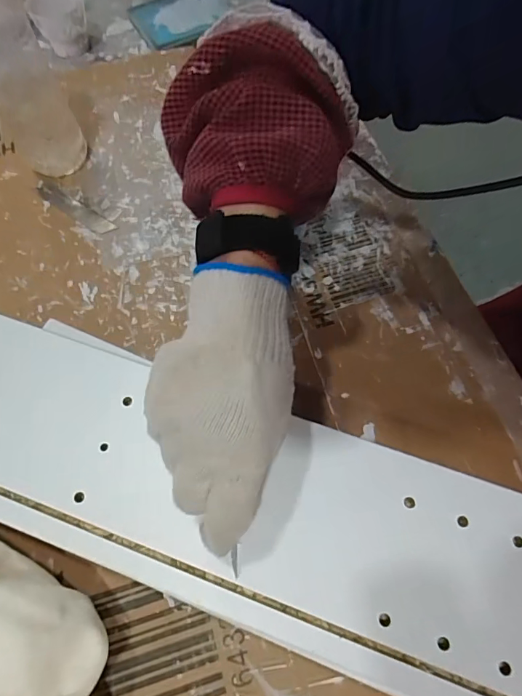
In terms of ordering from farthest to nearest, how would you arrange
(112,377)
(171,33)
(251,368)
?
1. (171,33)
2. (112,377)
3. (251,368)

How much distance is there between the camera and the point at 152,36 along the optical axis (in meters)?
0.508

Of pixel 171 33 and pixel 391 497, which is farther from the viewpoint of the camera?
pixel 171 33

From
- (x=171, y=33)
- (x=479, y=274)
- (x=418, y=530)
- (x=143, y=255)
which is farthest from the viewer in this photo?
(x=479, y=274)

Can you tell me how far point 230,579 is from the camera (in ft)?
0.783

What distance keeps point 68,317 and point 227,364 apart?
0.714ft

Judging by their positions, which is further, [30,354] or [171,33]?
[171,33]

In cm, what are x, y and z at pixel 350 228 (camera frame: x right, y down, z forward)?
(8.3, -11.2, 39.4)

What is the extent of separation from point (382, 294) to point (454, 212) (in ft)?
3.668

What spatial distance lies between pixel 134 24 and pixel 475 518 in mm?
638

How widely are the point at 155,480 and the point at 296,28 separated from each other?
10.62 inches

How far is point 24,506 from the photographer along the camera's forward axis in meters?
0.256

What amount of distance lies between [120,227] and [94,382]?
182mm

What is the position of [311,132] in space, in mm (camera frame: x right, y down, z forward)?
(28, -118, 232)

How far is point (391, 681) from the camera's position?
22.0cm

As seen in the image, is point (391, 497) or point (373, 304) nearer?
point (391, 497)

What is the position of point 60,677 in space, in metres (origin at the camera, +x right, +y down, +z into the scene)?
(-0.108, 0.177, 0.227)

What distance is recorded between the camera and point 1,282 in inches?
14.92

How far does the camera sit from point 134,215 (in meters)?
0.409

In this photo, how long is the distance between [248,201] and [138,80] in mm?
354

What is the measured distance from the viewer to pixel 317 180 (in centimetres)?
24.3

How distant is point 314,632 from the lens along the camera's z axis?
0.228 meters

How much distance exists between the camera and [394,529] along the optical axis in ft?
0.812
